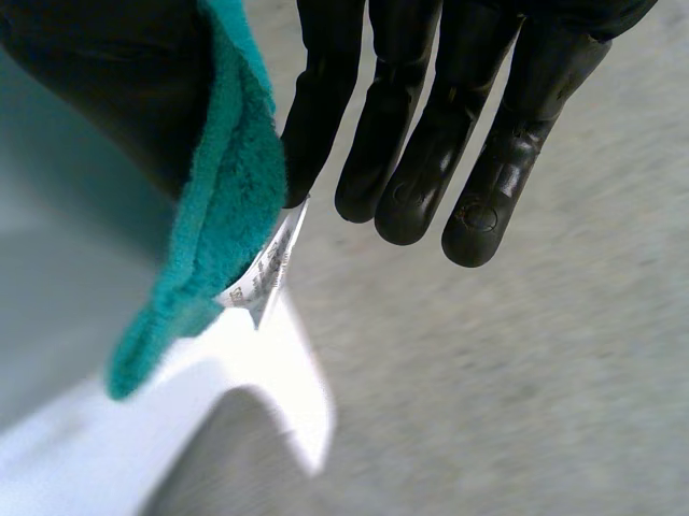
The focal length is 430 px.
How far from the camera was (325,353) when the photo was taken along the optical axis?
62.3cm

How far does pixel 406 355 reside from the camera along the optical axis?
0.606 m

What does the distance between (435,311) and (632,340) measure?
262 mm

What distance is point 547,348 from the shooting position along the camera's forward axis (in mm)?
577

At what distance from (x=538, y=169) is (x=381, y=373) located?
1.149 feet

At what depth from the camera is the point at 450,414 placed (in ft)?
2.018

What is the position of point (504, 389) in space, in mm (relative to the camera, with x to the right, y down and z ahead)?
(231, 191, 597)

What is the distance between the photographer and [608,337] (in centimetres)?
56.3

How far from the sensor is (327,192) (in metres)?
0.577

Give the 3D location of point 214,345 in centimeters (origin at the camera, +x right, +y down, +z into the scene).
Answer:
(-12.1, 8.8, 40.7)

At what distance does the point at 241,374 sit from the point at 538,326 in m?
0.395

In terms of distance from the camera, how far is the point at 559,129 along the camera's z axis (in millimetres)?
521

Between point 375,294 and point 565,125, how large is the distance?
0.323m

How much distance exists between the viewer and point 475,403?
0.606 meters

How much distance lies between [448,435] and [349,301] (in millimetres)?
249

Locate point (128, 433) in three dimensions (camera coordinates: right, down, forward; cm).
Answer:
(-14.4, 12.2, 28.5)

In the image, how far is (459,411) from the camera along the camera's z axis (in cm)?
61.2

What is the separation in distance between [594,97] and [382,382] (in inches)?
18.28
